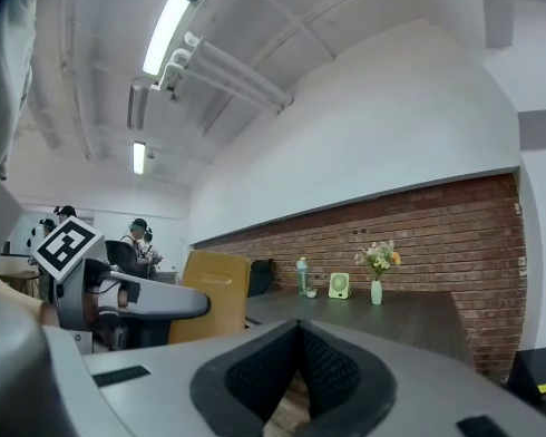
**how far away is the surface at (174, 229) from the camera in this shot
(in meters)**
4.404 m, roughly.

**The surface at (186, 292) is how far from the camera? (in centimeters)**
About 15.2 cm.

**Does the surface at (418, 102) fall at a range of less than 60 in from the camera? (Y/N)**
Y

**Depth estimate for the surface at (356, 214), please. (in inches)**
Roughly 47.0 in from the viewpoint.

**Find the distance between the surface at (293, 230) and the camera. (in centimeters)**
Roughly 168.7 cm.

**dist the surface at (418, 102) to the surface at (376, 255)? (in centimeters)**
Straight line: 111.6 cm.

